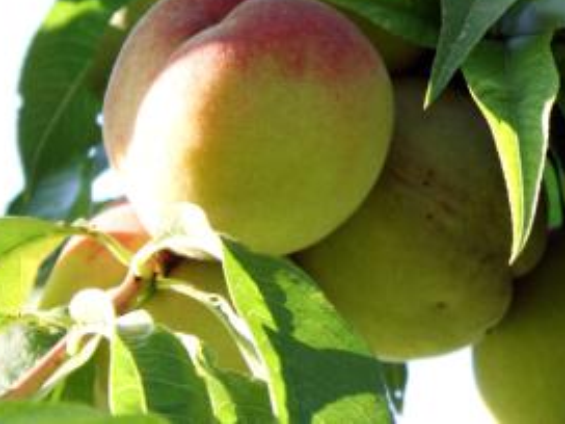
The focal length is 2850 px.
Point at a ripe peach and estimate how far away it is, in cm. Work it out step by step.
Pixel: (248, 113)
Edges: (113, 71), (383, 154)
Size in pixels = √((383 − 113)² + (154 − 71)²) = 282 px
Real size ≈ 6.7 cm
Distance = focal length × real size / size in pixels = 2850 × 6.7 / 282 = 67.7 cm
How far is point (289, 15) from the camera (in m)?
0.686
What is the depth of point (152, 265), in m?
0.690
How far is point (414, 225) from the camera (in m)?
0.711
